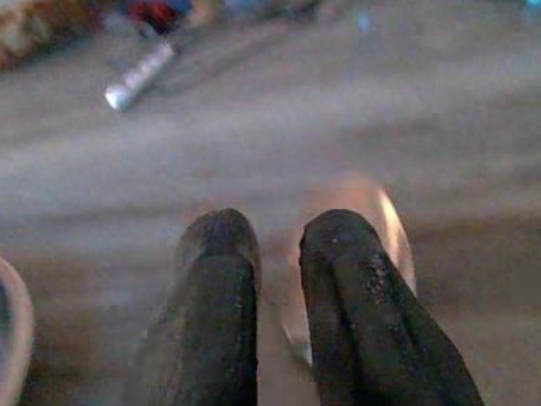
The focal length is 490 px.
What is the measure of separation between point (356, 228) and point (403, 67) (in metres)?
0.210

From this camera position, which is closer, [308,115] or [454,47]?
[308,115]

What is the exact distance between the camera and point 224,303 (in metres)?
0.066

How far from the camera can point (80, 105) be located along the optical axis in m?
0.324

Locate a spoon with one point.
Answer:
(371,215)

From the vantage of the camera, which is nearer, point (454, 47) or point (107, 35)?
point (454, 47)

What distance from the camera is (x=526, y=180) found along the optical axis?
18.2 centimetres

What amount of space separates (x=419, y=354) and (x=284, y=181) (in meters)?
0.149

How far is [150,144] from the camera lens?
26.0 cm

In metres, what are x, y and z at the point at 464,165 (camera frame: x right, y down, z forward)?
(0.077, -0.015, 0.196)

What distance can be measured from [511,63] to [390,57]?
0.065 metres

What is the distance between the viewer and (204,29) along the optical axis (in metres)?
0.389

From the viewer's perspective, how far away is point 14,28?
0.401m

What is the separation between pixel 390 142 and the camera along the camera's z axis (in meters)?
0.219

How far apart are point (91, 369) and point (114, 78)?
252mm

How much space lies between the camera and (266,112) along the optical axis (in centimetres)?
26.3

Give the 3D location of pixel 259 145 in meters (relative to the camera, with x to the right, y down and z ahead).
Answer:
(-0.006, -0.028, 0.237)

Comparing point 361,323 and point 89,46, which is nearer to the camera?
point 361,323
